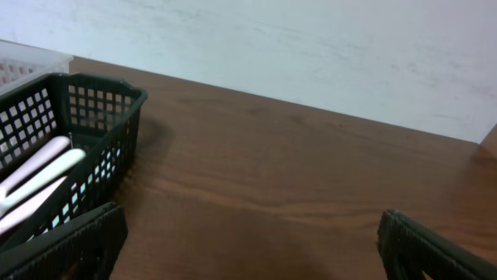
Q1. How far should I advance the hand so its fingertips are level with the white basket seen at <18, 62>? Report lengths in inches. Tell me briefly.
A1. 12.0 inches more.

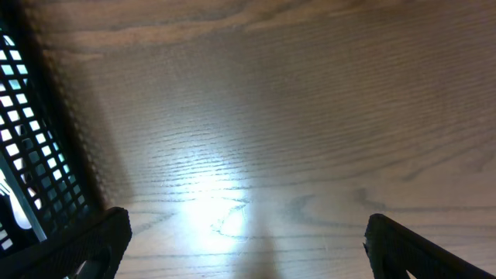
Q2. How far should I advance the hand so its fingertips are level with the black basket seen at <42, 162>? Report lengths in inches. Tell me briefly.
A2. 4.7 inches more.

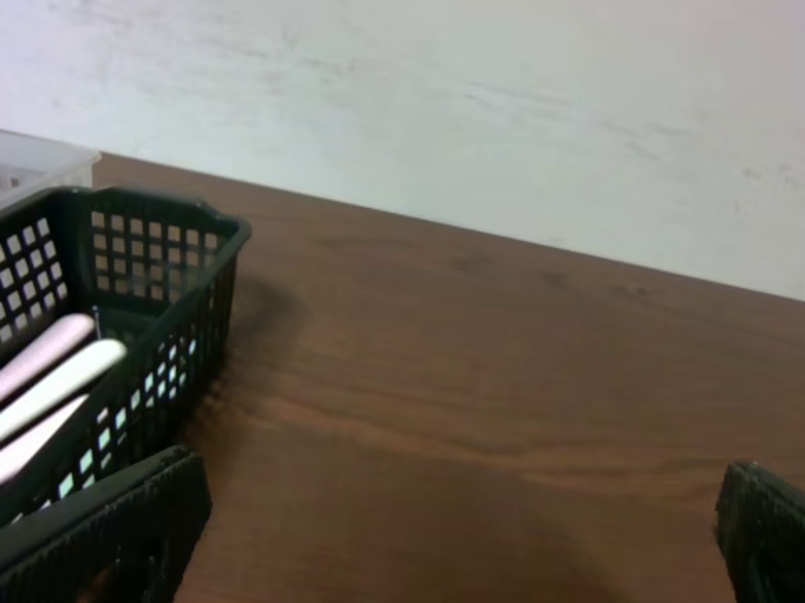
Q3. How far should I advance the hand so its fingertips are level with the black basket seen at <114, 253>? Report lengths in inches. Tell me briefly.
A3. 10.4 inches more.

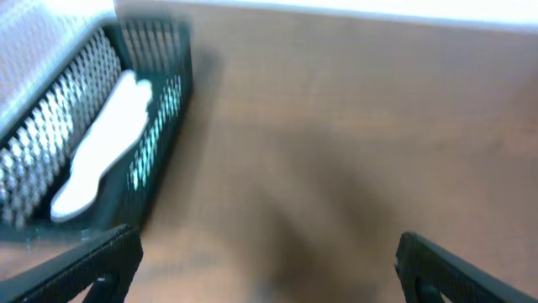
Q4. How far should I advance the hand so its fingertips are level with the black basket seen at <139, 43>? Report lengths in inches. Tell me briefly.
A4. 13.3 inches more.

